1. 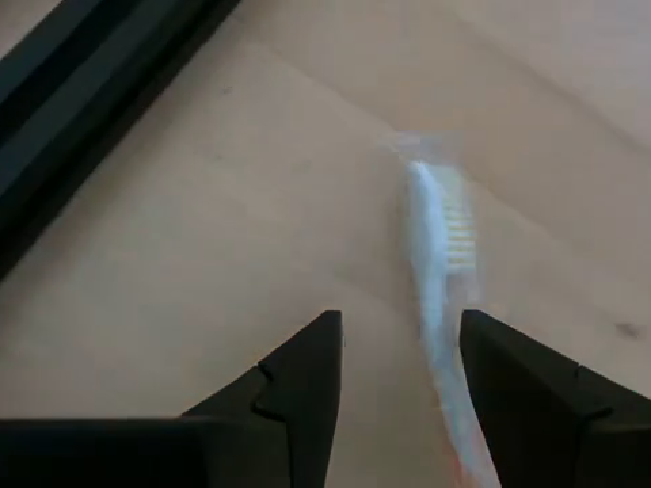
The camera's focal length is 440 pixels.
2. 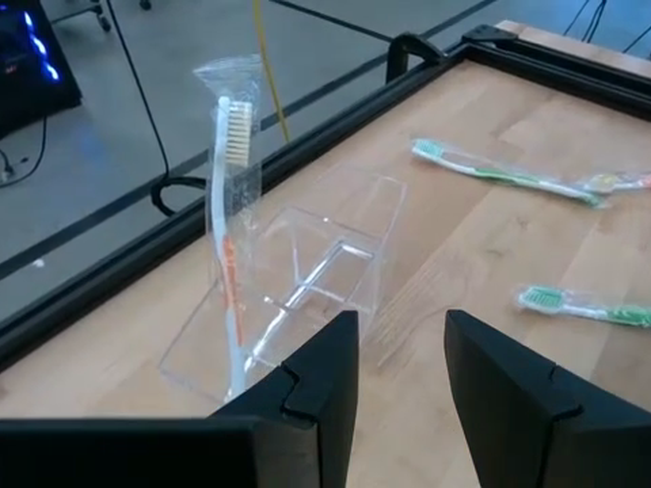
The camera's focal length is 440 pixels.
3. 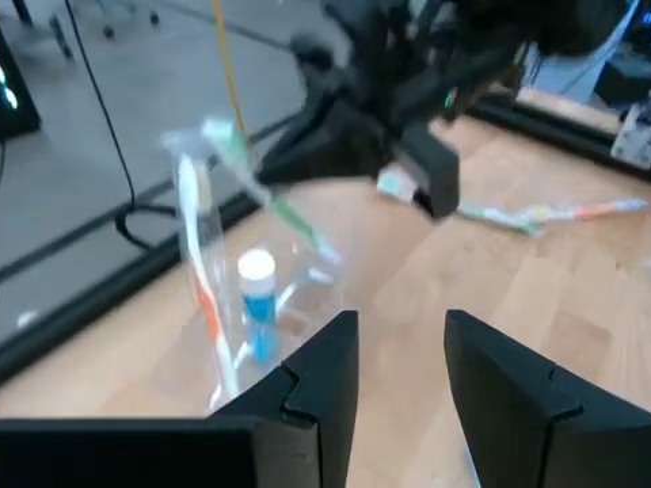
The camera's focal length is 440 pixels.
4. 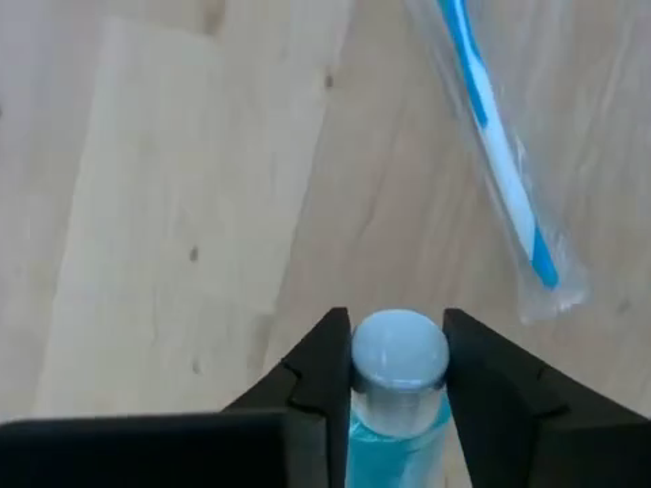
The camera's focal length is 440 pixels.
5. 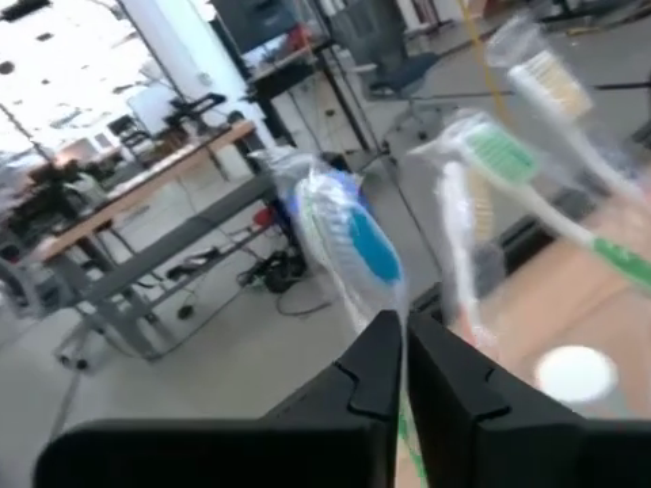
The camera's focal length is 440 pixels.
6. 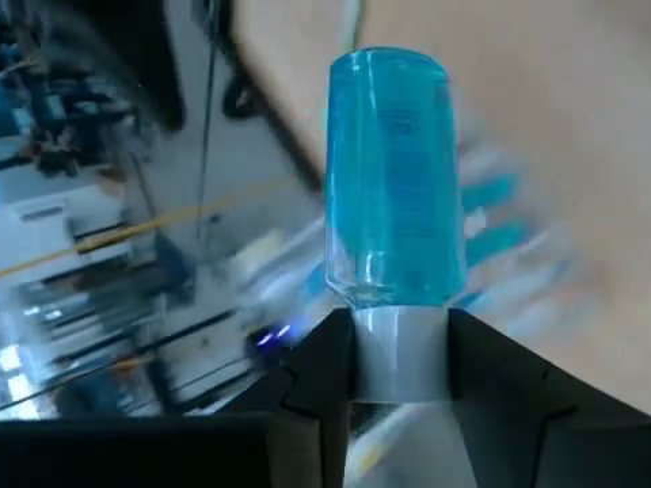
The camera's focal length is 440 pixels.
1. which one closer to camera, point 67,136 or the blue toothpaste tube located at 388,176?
blue toothpaste tube located at 388,176
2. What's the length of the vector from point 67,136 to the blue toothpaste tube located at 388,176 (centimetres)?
482.2
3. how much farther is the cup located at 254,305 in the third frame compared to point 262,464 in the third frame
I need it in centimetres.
24.8
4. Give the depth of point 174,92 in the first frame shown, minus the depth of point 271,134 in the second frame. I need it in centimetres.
-181.9
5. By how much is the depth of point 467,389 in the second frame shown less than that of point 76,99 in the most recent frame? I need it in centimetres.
406.1
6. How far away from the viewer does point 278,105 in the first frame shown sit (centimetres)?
12.2
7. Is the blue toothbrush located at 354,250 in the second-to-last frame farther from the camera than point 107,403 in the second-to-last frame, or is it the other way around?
point 107,403 in the second-to-last frame
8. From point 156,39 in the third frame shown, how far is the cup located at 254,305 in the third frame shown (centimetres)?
323.1
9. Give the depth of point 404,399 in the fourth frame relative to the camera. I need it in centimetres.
8.8
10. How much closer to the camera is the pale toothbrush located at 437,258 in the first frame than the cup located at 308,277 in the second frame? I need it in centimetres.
22.5
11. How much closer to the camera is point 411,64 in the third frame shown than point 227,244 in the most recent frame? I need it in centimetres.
341.2
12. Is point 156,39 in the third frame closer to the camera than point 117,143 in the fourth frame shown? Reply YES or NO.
NO
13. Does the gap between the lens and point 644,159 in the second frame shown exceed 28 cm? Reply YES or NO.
YES
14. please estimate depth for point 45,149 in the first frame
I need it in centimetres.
9.6
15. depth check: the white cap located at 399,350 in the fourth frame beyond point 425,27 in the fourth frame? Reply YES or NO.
NO
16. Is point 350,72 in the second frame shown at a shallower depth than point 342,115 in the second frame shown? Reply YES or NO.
NO
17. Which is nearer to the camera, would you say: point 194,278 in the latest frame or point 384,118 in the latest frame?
point 384,118 in the latest frame
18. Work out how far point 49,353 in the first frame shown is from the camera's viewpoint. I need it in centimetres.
10.5
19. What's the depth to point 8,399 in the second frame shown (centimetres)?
28.0
